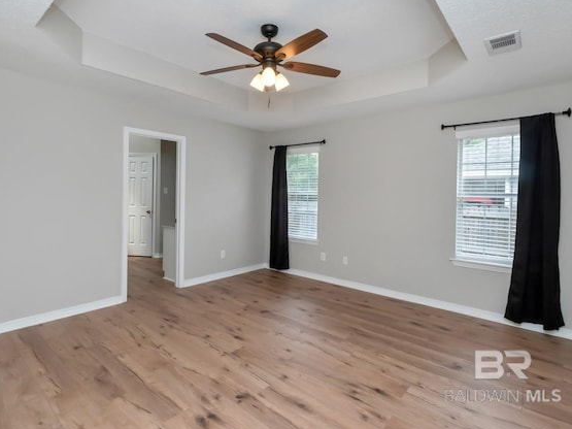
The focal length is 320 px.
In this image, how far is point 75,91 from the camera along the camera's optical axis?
337cm

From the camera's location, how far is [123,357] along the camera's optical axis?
256cm

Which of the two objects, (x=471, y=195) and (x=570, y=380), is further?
(x=471, y=195)

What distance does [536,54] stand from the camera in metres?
2.56

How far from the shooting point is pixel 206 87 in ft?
12.4

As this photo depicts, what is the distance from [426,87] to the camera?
3316 mm

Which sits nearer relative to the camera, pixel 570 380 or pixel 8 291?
pixel 570 380

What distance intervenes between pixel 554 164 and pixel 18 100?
17.0 ft

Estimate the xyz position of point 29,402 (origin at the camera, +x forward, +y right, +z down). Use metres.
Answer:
(1.97, -1.63, 1.19)

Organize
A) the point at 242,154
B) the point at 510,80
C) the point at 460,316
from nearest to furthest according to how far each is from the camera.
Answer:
1. the point at 510,80
2. the point at 460,316
3. the point at 242,154

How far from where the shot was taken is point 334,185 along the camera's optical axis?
4.89 metres

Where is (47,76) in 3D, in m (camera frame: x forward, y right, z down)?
(3.06, -2.33, -1.35)

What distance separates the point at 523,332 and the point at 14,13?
4914 millimetres

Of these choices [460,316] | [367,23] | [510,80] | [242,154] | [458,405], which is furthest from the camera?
[242,154]

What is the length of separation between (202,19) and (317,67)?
3.26ft

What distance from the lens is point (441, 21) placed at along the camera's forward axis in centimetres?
258

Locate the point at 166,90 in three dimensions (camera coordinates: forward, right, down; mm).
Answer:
(3436, -1300, -1346)

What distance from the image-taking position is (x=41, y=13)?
202 cm

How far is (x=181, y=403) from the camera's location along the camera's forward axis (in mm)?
2025

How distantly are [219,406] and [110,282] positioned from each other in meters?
2.44

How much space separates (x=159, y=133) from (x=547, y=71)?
4150mm

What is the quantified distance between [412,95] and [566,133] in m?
1.45

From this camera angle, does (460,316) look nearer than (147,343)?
No
